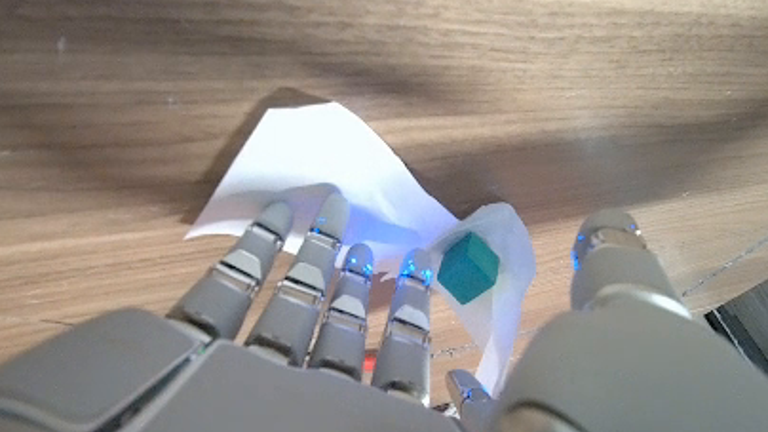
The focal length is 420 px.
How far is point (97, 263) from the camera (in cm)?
17.7
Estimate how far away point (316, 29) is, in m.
0.124
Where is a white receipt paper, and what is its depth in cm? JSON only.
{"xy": [312, 151], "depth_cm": 15.2}
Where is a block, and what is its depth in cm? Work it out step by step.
Pixel: (468, 271)
Endpoints: (449, 248), (489, 289)
Size in pixels = √((489 − 449)² + (289 − 248)²) = 57 px
True size ≈ 2.4 cm
Distance = focal length × true size / size in pixels = 420 × 2.4 / 57 = 17.7 cm
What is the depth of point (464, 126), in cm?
17.6
